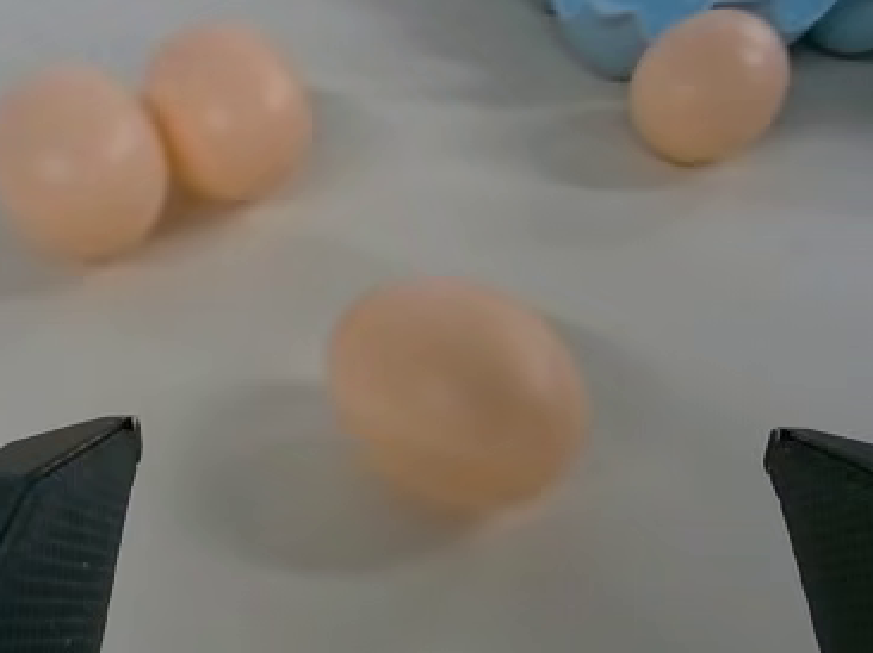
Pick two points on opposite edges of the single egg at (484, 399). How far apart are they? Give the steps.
True span ≈ 4.3 cm
Opposite edges: (332, 399), (587, 399)
Span in the image = 587 - 332 = 255 px
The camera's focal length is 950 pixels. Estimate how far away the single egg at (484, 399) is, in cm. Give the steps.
Depth = focal length * true span / span in the image = 950 * 4.3 / 255 = 16.0 cm
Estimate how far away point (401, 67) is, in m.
0.300
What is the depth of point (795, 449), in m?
0.097
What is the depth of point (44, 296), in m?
0.207
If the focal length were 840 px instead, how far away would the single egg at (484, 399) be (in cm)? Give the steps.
Depth = focal length * true span / span in the image = 840 * 4.3 / 255 = 14.2 cm
